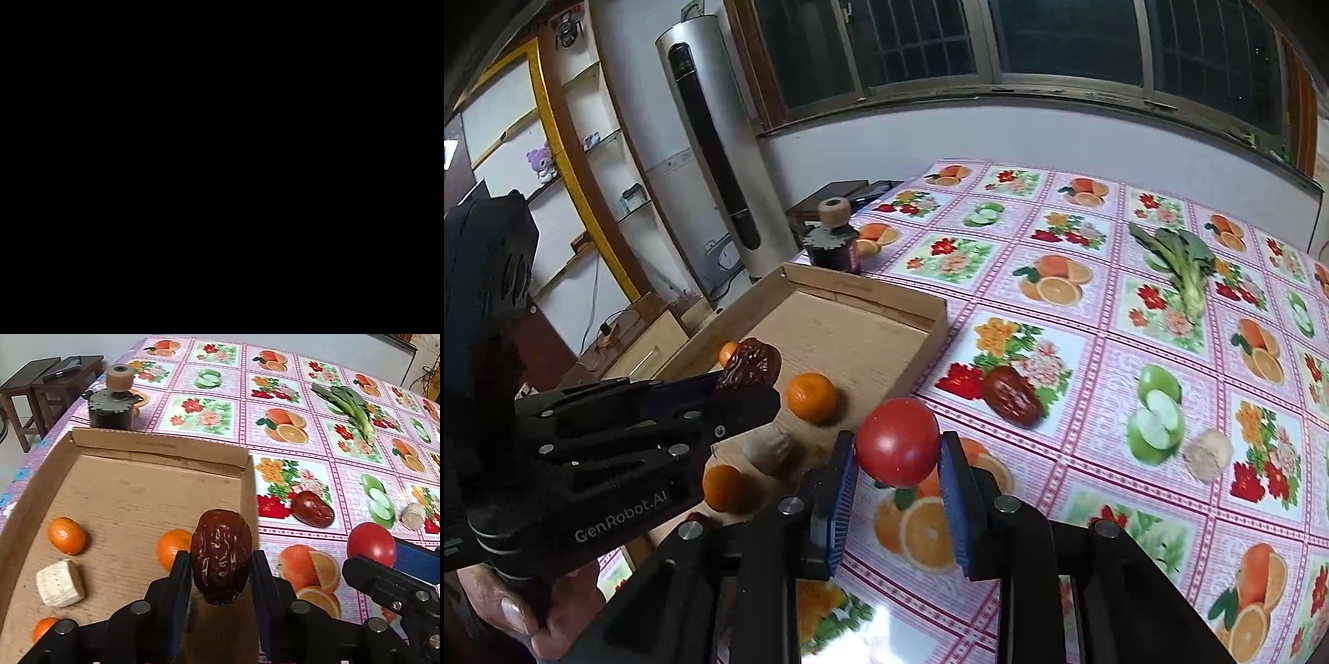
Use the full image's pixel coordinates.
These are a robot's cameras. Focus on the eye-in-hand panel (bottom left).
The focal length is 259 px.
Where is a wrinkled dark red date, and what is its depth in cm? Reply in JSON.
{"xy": [221, 554], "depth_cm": 10.8}
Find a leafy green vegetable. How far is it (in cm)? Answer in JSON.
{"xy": [350, 410], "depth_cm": 41.0}
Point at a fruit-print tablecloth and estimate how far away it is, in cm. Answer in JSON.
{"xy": [212, 414], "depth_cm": 36.5}
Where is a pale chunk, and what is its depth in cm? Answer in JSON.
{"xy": [412, 515], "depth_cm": 25.4}
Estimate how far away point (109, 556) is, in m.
0.202
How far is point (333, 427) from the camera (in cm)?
39.1
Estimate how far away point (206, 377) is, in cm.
44.7
